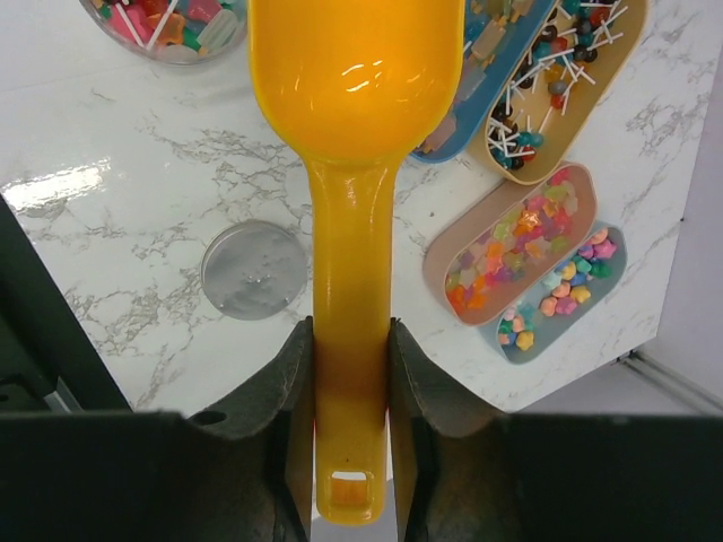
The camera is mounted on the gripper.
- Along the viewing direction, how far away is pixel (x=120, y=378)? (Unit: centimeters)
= 36.2
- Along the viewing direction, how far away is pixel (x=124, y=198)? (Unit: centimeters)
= 30.9
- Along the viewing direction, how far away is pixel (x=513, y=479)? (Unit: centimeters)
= 3.6
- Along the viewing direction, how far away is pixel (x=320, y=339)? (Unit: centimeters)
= 12.7
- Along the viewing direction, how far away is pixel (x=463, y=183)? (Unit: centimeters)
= 42.4
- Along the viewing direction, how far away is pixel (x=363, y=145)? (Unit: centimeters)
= 11.2
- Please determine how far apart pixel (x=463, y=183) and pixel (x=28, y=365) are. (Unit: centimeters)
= 39.2
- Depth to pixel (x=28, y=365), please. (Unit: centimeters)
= 32.6
